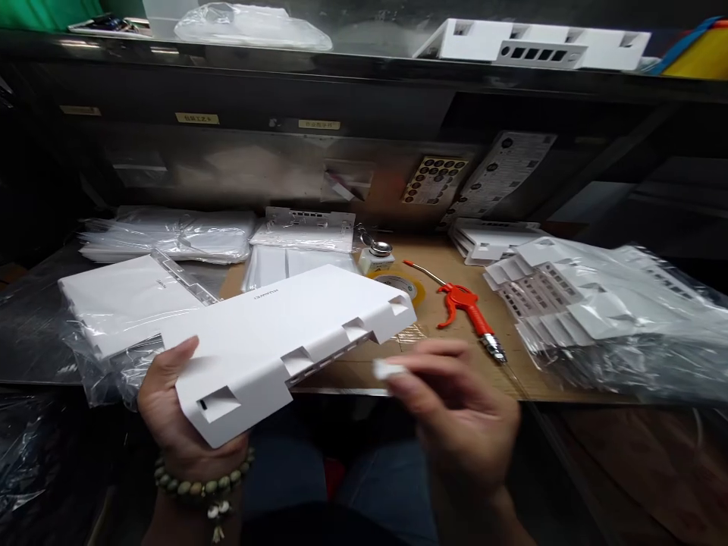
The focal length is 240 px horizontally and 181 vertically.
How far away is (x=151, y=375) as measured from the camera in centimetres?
13.9

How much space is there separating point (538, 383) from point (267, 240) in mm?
572

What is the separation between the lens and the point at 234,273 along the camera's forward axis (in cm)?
45.1

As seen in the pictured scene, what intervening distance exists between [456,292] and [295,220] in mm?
416

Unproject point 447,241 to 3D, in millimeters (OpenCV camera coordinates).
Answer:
(217, -110, 694)

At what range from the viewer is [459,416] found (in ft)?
0.550

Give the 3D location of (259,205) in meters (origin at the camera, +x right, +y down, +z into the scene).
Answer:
(-0.270, -0.233, 0.579)

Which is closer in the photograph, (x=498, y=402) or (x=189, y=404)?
(x=189, y=404)

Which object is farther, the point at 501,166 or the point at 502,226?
the point at 502,226

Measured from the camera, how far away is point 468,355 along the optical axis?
0.614 ft

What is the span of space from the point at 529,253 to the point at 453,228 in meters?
0.256

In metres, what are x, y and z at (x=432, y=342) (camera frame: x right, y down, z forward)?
(0.048, 0.066, 0.183)

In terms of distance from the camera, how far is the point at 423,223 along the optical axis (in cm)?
68.5

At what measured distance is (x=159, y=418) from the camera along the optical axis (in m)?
0.131

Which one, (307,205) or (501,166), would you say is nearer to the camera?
(501,166)

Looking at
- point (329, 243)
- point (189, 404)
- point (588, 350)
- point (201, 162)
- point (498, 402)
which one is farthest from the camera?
point (201, 162)

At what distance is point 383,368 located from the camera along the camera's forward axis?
0.507 ft

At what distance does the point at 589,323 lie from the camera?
363mm

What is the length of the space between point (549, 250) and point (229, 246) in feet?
1.885

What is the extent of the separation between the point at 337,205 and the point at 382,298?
0.483 m

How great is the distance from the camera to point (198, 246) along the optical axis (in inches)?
16.95

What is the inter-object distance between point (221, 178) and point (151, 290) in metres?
0.523

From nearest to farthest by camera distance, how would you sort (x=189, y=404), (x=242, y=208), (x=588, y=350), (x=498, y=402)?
(x=189, y=404) → (x=498, y=402) → (x=588, y=350) → (x=242, y=208)
